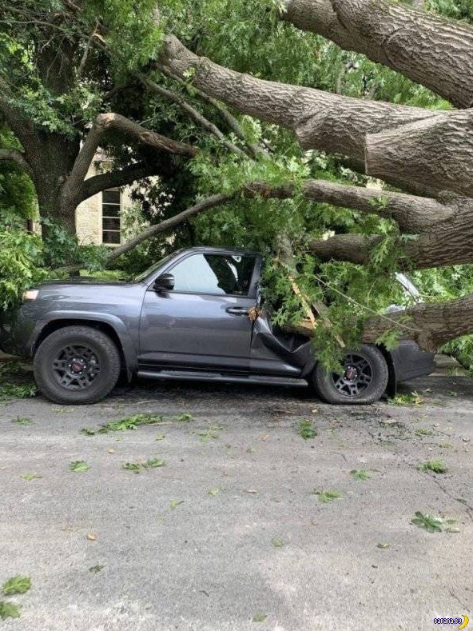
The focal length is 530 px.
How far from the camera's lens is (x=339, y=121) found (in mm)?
4084

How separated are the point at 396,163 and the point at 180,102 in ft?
17.9

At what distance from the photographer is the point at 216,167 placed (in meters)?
7.31

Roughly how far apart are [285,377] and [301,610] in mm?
3588

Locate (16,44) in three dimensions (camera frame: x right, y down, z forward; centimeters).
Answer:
(-332, -408, 795)

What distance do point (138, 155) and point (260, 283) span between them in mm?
5767

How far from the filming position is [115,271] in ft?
28.9

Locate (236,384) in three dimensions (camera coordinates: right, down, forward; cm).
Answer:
(1, 89, 685)

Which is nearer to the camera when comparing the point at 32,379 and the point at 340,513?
the point at 340,513

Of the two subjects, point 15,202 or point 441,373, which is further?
point 15,202

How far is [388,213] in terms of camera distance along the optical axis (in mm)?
5091

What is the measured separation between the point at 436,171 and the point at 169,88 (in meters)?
6.06

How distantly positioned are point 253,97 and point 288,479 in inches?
146

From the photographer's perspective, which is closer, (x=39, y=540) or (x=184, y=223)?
(x=39, y=540)

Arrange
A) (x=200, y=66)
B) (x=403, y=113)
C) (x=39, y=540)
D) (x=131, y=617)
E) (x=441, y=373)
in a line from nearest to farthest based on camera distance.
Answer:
(x=131, y=617) → (x=39, y=540) → (x=403, y=113) → (x=200, y=66) → (x=441, y=373)

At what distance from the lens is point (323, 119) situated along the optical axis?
4.20m

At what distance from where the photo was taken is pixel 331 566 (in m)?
2.86

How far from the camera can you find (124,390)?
652cm

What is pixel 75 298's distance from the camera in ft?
18.5

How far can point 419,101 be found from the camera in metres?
7.33

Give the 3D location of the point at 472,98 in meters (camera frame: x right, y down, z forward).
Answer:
(1.56, -1.43, 3.47)

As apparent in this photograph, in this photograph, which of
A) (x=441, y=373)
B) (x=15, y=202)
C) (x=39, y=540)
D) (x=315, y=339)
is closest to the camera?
(x=39, y=540)

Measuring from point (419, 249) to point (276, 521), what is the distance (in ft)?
9.16
